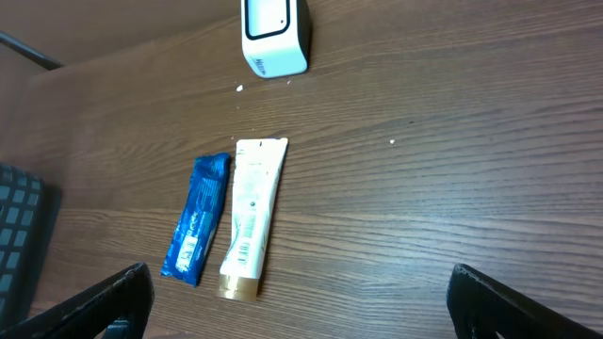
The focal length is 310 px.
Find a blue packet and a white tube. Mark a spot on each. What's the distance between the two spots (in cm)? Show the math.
Blue packet: at (200, 217), depth ~ 41.1 cm
White tube: at (260, 152), depth ~ 42.8 cm
Offset across the image ~ 11.9 cm
Depth offset = 42.8 - 41.1 = 1.7 cm
Distance = sqrt(offset across the image**2 + depth offset**2) = sqrt(11.9**2 + 1.7**2) = 12.0 cm
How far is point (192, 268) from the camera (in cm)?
40.2
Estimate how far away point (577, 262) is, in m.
0.266
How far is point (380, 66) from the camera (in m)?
0.412
